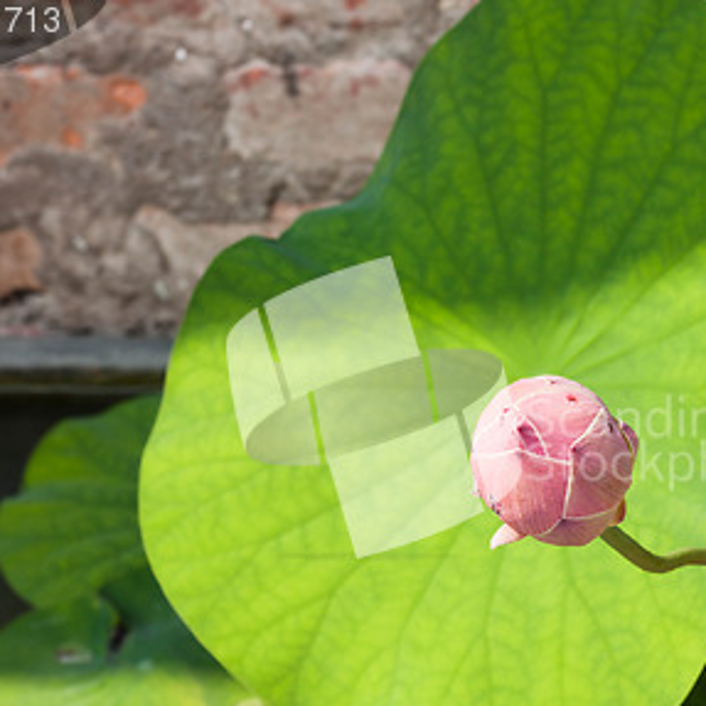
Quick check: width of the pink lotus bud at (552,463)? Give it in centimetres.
7.2
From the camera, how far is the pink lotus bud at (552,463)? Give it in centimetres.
79.4
